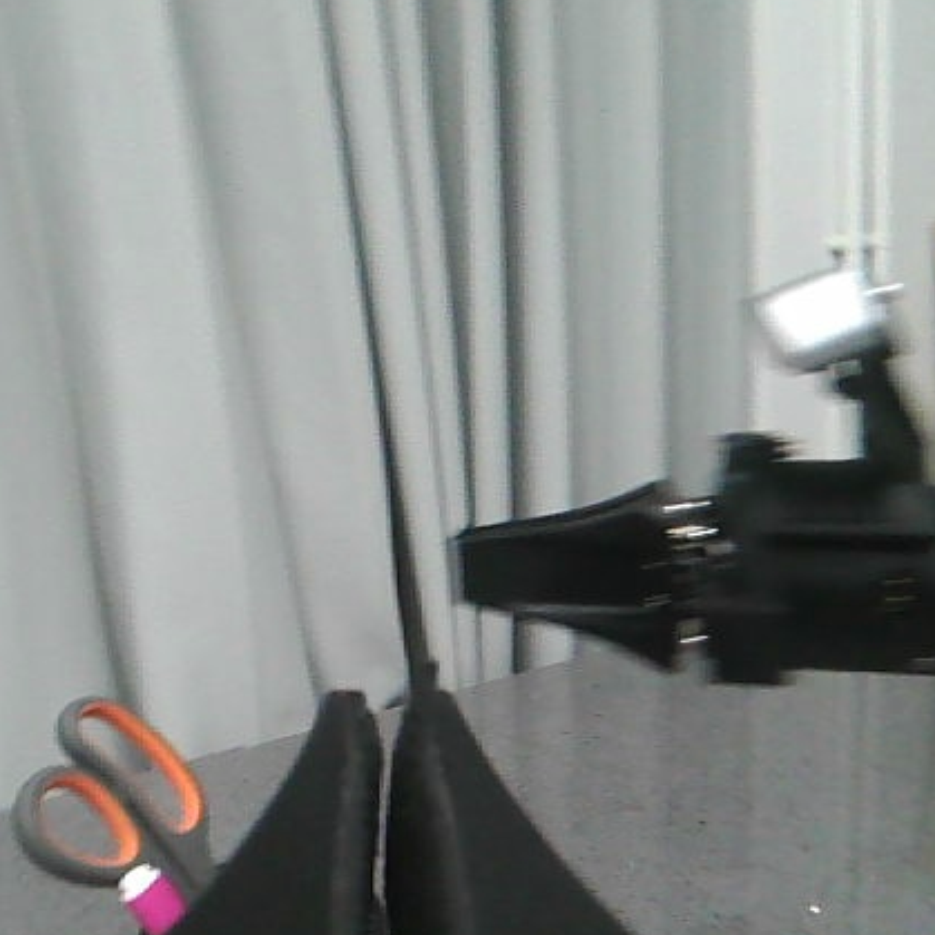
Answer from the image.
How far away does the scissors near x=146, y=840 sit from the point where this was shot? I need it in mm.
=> The camera is 411 millimetres from the scissors near x=146, y=840.
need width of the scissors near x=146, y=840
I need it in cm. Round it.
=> Approximately 7 centimetres.
